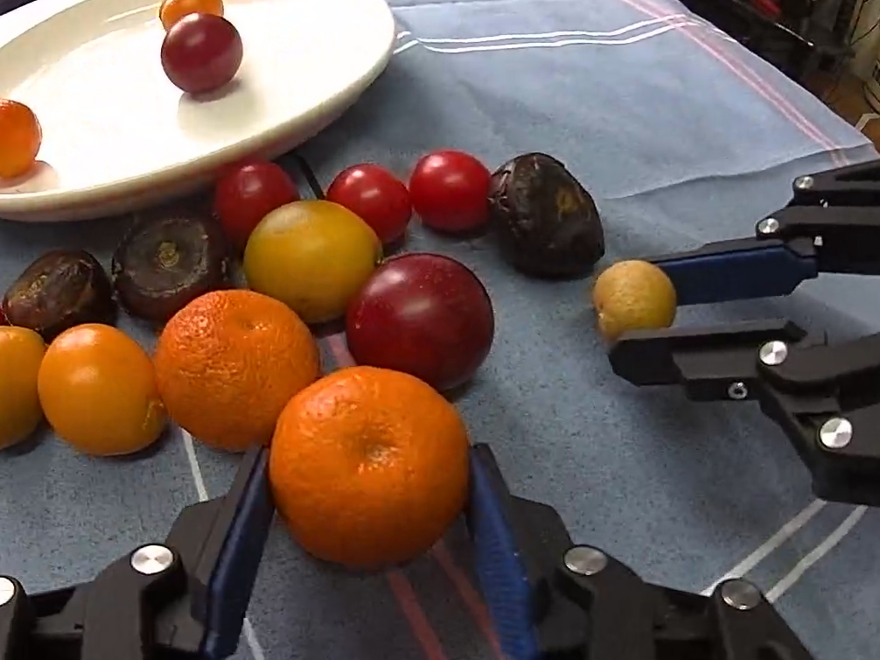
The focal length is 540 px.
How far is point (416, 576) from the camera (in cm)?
12.1
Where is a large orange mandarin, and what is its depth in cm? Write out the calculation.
Pixel: (372, 454)
Edges: (269, 466), (469, 466)
Size in pixels = 469 − 269 = 200 px
Physical size ≈ 4.1 cm
Depth = focal length × physical size / size in pixels = 540 × 4.1 / 200 = 11.1 cm
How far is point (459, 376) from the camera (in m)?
0.140
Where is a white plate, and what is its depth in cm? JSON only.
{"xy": [129, 143], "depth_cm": 22.1}
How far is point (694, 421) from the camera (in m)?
0.145
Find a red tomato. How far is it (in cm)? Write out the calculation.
Pixel: (366, 190)
Edges: (342, 171), (406, 225)
Size in pixels = √((406 − 342)² + (225 − 171)²) = 84 px
Physical size ≈ 2.9 cm
Depth = focal length × physical size / size in pixels = 540 × 2.9 / 84 = 18.6 cm
